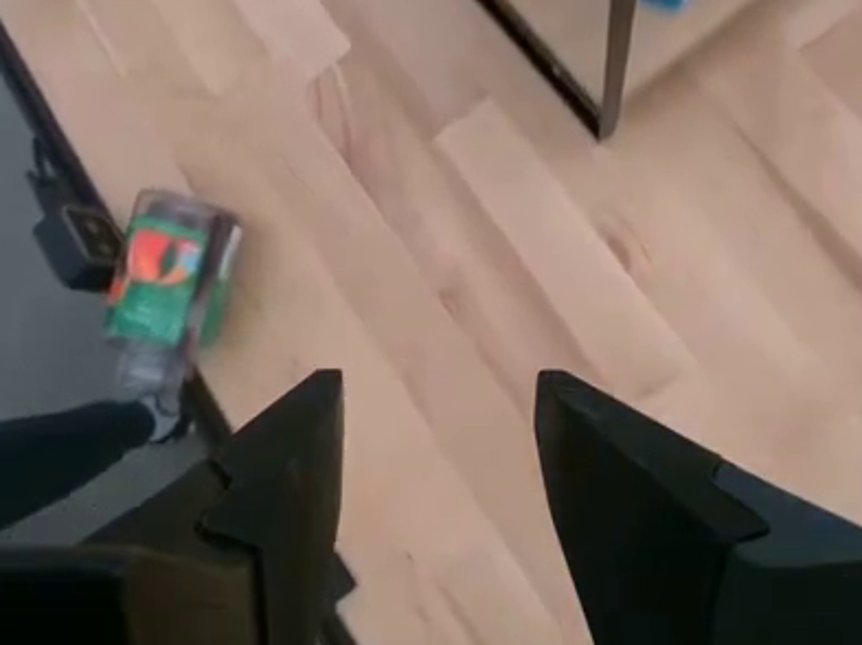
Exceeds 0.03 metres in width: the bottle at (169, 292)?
yes
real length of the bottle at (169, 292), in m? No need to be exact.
0.12 metres, roughly.
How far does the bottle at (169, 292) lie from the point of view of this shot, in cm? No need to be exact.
About 39 centimetres.
